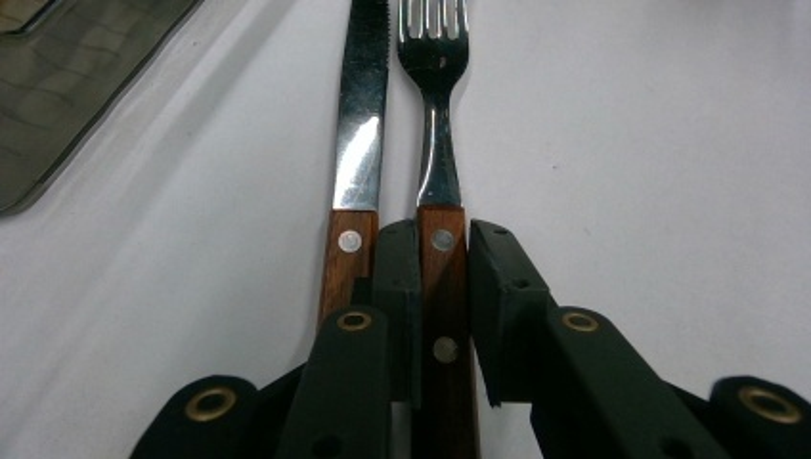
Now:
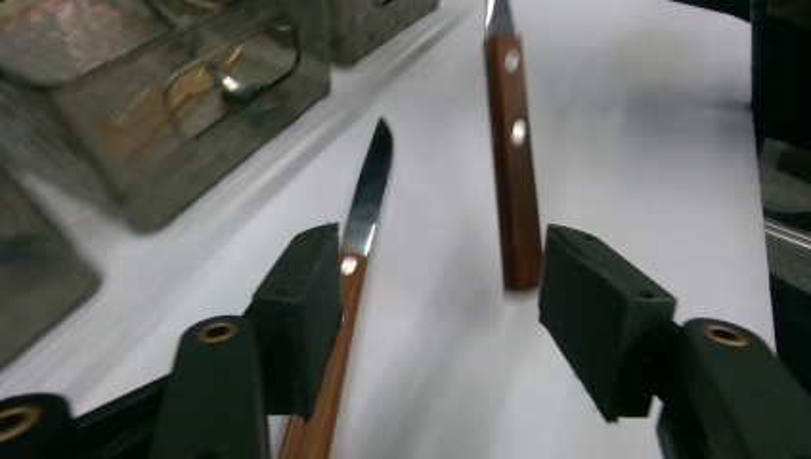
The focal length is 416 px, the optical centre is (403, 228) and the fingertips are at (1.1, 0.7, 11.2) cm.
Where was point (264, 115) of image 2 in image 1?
out of view
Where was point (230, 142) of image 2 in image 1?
[108, 36]
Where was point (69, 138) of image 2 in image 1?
out of view
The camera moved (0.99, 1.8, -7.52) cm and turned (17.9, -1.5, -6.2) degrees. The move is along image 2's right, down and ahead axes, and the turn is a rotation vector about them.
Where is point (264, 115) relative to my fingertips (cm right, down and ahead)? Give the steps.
Same point in image 1: out of view, so can't triangulate
Estimated depth ≈ 22.3 cm
Right of the camera = (x − centre x) × depth ÷ focal length = (264 − 403) × 22.3 ÷ 416 = -7.5 cm
Down from the camera = (y − centre y) × depth ÷ focal length = (115 − 228) × 22.3 ÷ 416 = -6.1 cm
From the fingertips = (right, down, depth) − fingertips = (-7.5, -6.1, 22.3) − (1.1, 0.7, 11.2) = (-8.6, -6.8, 11.1) cm
Would the fingertips close on that exact spot? no
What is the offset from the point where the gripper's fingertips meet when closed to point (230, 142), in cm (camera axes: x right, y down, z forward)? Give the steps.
Same point in image 1: (108, 36)
Lens distortion: small
Without the rotation = (108, 36) rotated by (-17.9, 1.5, 6.2) degrees = (164, 154)
Shift in x = 164 − 230 = -66 px
Pixels from centre = 164 − 403 = -239 px
Depth = (focal length × move right − pixels from centre × move ahead) ÷ shift = (416 × 0.99 − (-239) × (-7.52)) ÷ (-66) = (411.84 − 1797.28) ÷ (-66) = -1385.44 ÷ (-66) = 21.0 cm
Right of the camera = (x − centre x) × depth ÷ focal length = (230 − 403) × 21.0 ÷ 416 = -8.7 cm
Down from the camera = (y − centre y) × depth ÷ focal length = (142 − 228) × 21.0 ÷ 416 = -4.3 cm
From the fingertips = (right, down, depth) − fingertips = (-8.7, -4.3, 21.0) − (1.1, 0.7, 11.2) = (-9.8, -5.0, 9.8) cm
Would the fingertips close on that exact spot? no
